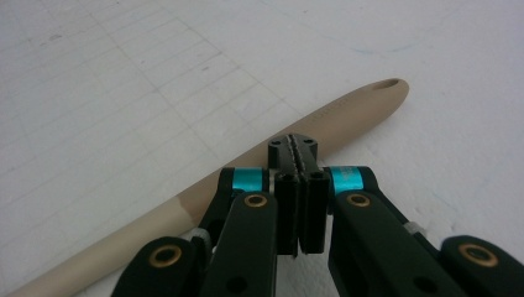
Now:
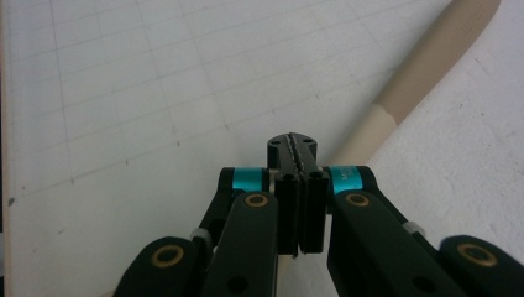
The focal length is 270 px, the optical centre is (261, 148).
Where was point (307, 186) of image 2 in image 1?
on the gripper
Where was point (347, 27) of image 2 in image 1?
[177, 142]
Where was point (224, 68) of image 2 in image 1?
[26, 246]
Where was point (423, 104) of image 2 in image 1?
hidden
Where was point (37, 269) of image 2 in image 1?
out of view
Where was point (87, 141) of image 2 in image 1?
out of view
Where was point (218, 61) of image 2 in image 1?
[19, 238]
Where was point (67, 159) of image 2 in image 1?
out of view
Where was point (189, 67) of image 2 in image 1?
out of view
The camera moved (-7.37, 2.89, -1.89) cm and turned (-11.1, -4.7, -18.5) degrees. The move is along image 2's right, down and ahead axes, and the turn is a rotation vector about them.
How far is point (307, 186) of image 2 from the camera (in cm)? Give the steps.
In image 1: it moves with the camera, so can't triangulate
Estimated depth ≈ 7.3 cm
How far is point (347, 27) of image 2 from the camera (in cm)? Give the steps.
In image 1: (177, 142)
Lens distortion: small
Corrected for the turn = (177, 142) rotated by (11.1, 4.7, 18.5) degrees = (213, 67)
Shift in x = 213 - 347 = -134 px
Pixels from centre = 213 - 261 = -48 px
Depth = (focal length · move right - pixels from centre · move ahead) / shift = (270 · (-7.37) - (-48) · (-1.89)) / (-134) = (-1989.9 - 90.72) / (-134) = -2080.62 / (-134) = 15.5 cm
